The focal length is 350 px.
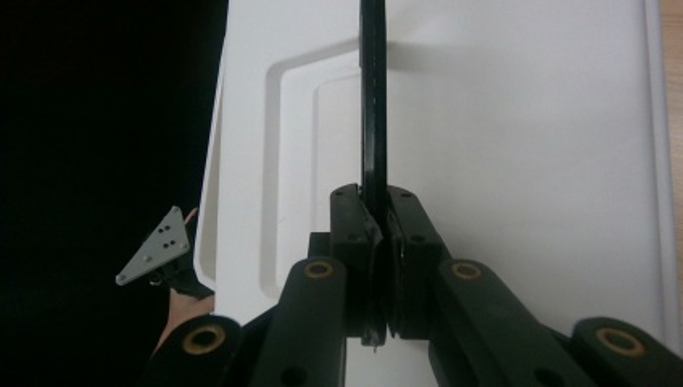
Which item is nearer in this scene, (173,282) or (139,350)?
(173,282)

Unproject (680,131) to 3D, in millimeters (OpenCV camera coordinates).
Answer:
(211, -38, 216)

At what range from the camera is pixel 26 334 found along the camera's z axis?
89.6cm

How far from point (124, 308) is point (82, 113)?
56.3 cm

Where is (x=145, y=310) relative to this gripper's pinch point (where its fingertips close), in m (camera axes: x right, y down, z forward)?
(-0.602, 0.350, 0.945)

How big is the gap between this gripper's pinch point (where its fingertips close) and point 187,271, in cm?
32.7

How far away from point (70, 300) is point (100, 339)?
14.4cm

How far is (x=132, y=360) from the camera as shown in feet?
3.447

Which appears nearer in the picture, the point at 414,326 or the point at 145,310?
the point at 414,326

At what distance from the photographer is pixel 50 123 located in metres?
0.877

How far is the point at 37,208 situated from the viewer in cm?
88.8

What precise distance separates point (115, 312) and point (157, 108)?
23.74 inches

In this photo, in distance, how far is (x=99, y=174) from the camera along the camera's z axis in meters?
0.958

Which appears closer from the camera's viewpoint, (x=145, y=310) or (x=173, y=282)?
(x=173, y=282)

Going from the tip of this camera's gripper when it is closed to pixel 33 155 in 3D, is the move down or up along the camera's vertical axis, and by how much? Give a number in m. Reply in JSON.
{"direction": "up", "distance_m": 0.100}

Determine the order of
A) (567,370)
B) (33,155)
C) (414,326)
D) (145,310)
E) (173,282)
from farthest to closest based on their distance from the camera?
(145,310)
(33,155)
(173,282)
(414,326)
(567,370)

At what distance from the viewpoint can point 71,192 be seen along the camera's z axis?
36.45 inches

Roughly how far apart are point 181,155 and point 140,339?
1.902 feet

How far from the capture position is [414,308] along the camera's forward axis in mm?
76

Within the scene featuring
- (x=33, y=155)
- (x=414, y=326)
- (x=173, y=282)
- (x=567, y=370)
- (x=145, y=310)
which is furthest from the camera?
(x=145, y=310)

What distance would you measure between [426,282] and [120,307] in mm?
1200

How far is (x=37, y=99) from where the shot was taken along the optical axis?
82.4 centimetres

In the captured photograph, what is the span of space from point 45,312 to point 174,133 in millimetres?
579

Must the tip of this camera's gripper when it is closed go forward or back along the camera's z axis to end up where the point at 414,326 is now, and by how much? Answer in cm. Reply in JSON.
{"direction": "back", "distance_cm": 3.6}

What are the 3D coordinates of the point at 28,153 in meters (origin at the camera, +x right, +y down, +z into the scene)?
(-0.772, -0.096, 0.858)

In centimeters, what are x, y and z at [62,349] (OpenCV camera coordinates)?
(-75.8, 42.4, 94.6)

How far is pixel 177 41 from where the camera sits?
32.85 inches
